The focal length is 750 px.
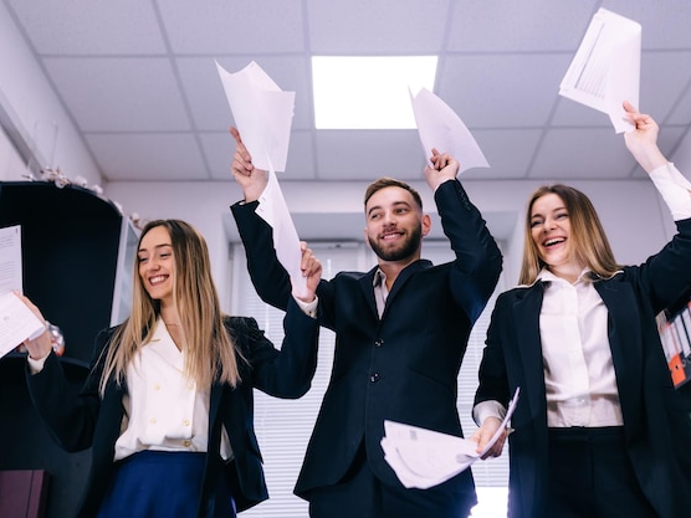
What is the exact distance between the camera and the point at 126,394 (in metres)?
1.79

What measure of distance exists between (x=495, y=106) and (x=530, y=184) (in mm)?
742

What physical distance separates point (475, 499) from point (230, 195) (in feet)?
9.27

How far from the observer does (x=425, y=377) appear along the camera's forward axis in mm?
1627

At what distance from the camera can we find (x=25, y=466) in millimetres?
2829

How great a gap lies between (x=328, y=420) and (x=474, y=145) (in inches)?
27.7

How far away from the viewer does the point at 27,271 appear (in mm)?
3023

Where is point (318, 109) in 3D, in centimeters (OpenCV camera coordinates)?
(-13, -71, 357)

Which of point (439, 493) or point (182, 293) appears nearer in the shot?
point (439, 493)

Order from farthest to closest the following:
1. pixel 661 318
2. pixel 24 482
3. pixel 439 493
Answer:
pixel 661 318, pixel 24 482, pixel 439 493

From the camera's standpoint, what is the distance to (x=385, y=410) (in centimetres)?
157

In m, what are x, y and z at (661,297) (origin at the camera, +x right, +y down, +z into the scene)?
(0.69, 0.08, 1.63)

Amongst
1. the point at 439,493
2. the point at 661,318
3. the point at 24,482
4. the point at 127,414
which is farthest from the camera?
the point at 661,318

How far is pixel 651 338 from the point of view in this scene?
5.13 feet

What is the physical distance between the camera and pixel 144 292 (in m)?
1.96

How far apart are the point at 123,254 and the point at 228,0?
1092 mm

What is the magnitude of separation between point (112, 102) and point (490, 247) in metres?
2.40

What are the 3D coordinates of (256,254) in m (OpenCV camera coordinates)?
(-0.22, -0.01, 1.83)

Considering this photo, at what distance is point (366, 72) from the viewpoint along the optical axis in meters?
3.34

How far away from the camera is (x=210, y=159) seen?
394cm

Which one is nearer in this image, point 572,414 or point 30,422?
point 572,414

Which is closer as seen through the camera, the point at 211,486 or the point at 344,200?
the point at 211,486

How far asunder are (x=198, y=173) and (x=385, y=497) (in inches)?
114
